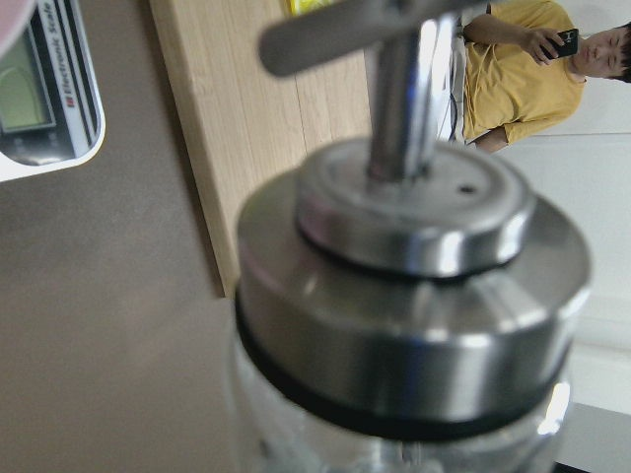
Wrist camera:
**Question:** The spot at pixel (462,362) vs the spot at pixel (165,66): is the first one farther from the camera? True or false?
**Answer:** false

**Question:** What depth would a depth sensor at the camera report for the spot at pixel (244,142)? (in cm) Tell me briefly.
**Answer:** About 30.1cm from the camera.

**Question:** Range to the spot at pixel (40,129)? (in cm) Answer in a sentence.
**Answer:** That's 18.6cm.

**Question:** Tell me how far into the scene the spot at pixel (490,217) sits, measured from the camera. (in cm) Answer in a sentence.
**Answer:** I'd estimate 22.2cm.

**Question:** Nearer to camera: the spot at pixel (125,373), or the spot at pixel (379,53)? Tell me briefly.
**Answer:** Looks like the spot at pixel (379,53).

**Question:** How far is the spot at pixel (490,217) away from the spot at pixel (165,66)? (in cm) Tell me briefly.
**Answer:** Close to 19.7cm.

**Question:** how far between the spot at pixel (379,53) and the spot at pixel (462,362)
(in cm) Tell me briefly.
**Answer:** About 12.9cm apart.

